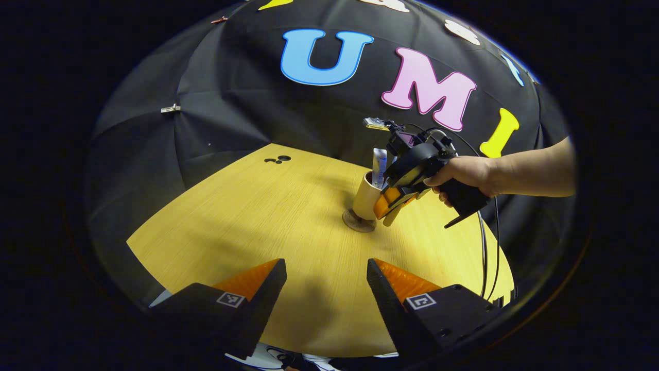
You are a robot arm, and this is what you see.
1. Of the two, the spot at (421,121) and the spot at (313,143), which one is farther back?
spot at (313,143)
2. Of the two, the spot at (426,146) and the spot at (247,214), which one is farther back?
spot at (247,214)
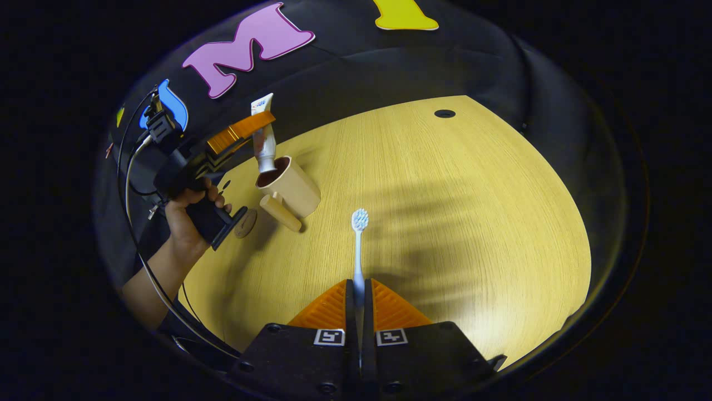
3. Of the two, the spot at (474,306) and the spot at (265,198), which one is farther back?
spot at (265,198)
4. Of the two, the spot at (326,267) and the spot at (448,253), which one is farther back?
spot at (326,267)
